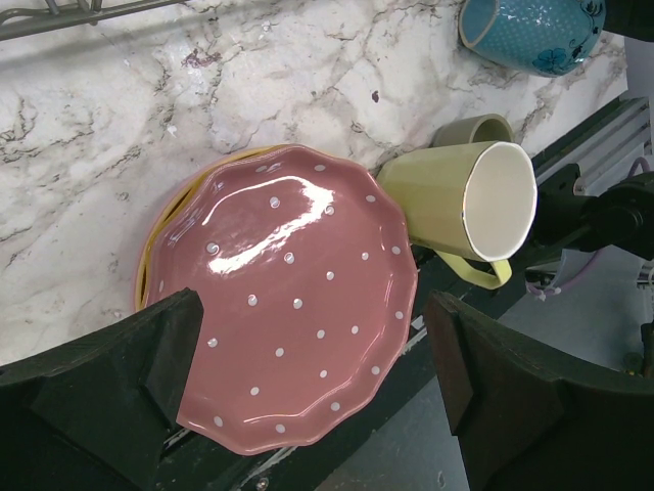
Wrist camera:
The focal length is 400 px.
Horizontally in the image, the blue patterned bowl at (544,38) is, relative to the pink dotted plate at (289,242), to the right.
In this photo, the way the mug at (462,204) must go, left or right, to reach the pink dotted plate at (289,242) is left.
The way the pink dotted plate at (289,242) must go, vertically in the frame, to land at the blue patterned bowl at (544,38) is up.
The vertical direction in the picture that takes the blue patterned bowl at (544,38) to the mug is down.
